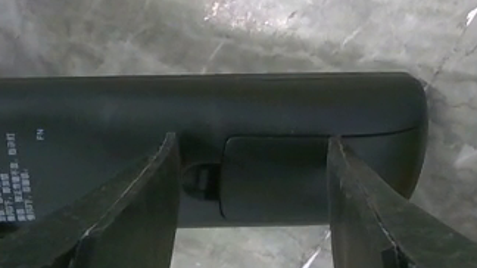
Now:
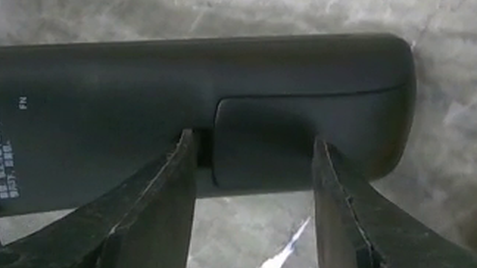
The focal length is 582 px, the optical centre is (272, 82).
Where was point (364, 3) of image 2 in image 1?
[379, 42]
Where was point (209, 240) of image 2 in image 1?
[222, 264]
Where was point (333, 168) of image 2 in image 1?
on the gripper
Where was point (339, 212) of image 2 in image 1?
on the gripper
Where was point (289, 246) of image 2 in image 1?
out of view
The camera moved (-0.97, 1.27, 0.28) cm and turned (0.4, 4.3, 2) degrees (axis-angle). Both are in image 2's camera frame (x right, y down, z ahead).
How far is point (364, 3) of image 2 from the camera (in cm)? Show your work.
Match in image 1: (379, 42)
Lens distortion: small
Without the rotation = (379, 42) rotated by (-0.4, -4.3, -2) degrees = (333, 44)
Parallax in y = 44 − 3 = 41 px
Pixels from centre = 44 − 82 = -38 px
Depth = (focal length × move down − pixels from centre × move ahead) ÷ parallax = (582 × 1.27 − (-38) × 0.28) ÷ 41 = (739.14 − (-10.64)) ÷ 41 = 749.78 ÷ 41 = 18.3 cm
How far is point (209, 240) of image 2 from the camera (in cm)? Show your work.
Match in image 1: (222, 264)
Lens distortion: small
Without the rotation = (222, 264) rotated by (-0.4, -4.3, -2) degrees = (184, 273)
Parallax in y = 273 − 240 = 33 px
Pixels from centre = 273 − 82 = 191 px
Depth = (focal length × move down − pixels from centre × move ahead) ÷ parallax = (582 × 1.27 − 191 × 0.28) ÷ 33 = (739.14 − 53.48) ÷ 33 = 685.66 ÷ 33 = 20.8 cm
